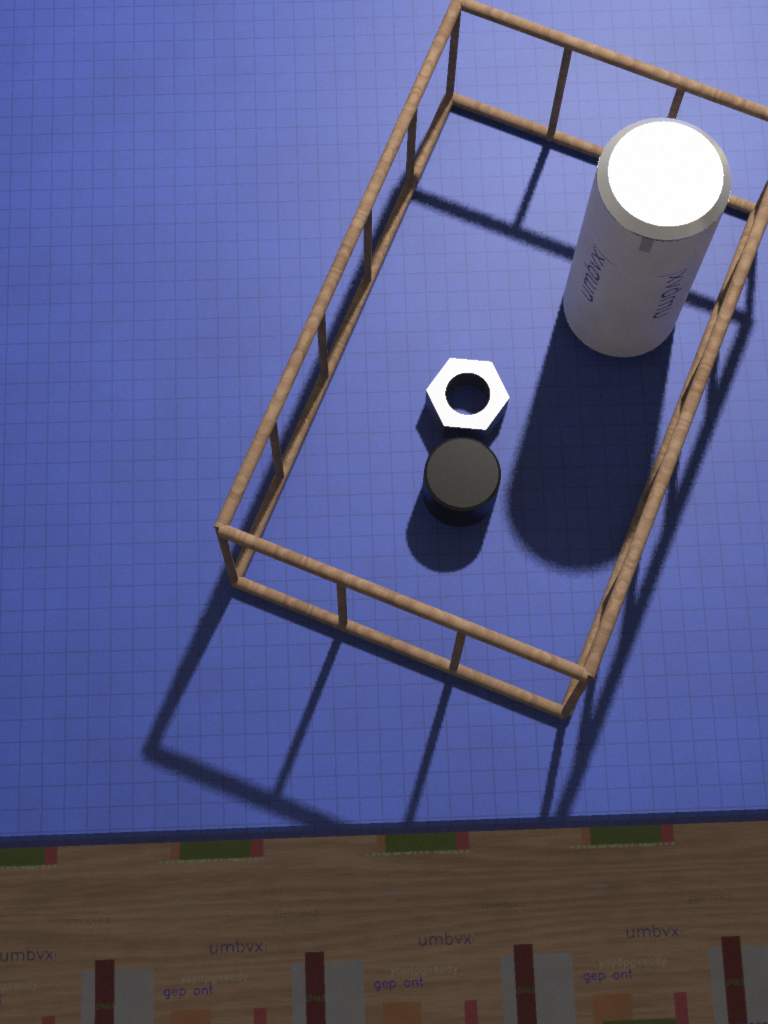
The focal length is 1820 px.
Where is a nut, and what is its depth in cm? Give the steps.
Location: (477, 379)
Opposite edges: (426, 396), (507, 403)
Apparent size = sqrt((507 - 426)^2 + (403 - 396)^2) = 81 px
Real size ≈ 3.6 cm
Depth = focal length * real size / apparent size = 1820 * 3.6 / 81 = 80.9 cm
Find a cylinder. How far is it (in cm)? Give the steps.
Location: (461, 481)
Opposite edges: (452, 525), (469, 438)
Apparent size = sqrt((469 - 452)^2 + (525 - 438)^2) = 89 px
Real size ≈ 3.9 cm
Depth = focal length * real size / apparent size = 1820 * 3.9 / 89 = 79.8 cm
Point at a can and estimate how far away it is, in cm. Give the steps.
Location: (644, 234)
Opposite edges: (585, 213), (701, 262)
Apparent size = sqrt((701 - 585)^2 + (262 - 213)^2) = 126 px
Real size ≈ 5.2 cm
Depth = focal length * real size / apparent size = 1820 * 5.2 / 126 = 75.1 cm
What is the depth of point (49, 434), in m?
0.818
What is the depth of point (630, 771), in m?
0.777
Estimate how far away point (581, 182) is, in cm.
85.5
